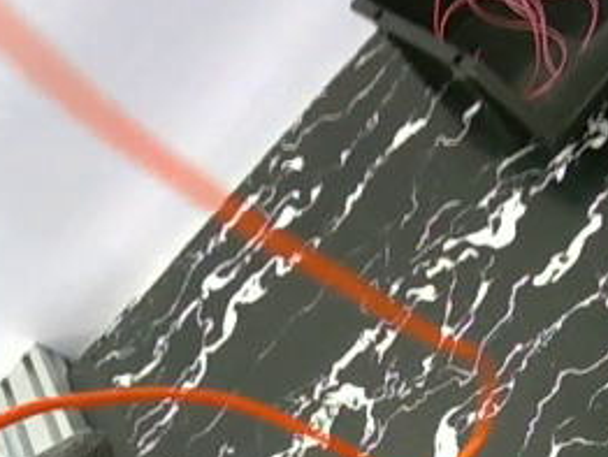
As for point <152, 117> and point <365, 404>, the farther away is point <152, 117>.
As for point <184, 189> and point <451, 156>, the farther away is point <184, 189>.
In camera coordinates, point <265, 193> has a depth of twenty-eight inches.
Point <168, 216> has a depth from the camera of thirty-one inches.
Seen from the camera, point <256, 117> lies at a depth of thirty inches.
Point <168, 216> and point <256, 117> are four inches apart.
